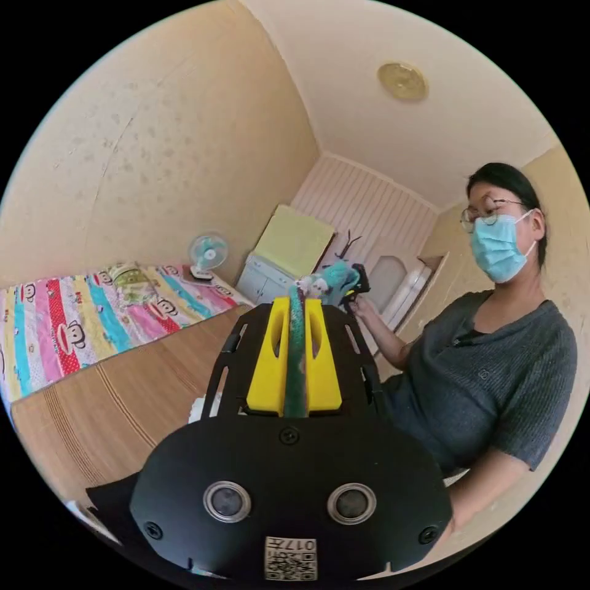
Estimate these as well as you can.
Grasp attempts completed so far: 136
[request] Compute the depth of the small fan at (208,252) in camera coordinates. Use metres. Reply in plain English.
[reply] The z-distance from the camera to the small fan at (208,252) is 1.58 m.
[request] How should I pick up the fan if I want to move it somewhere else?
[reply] Switch it off, then lift by the base.
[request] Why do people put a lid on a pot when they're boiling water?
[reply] To trap heat so it boils faster.
[request] Please tell me whether the surface at (267,408) or the surface at (259,284) is farther from the camera. Reply in plain English.
[reply] Of the surface at (267,408) and the surface at (259,284), the one with the larger depth is the surface at (259,284).
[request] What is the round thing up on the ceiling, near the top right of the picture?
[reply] It's a round ceiling light.
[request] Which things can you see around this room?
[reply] Bed, striped bedding, fan, ceiling light, door, cabinet, gripper, person in a mask.
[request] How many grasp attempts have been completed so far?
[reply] 136 grasp attempts have been completed so far.
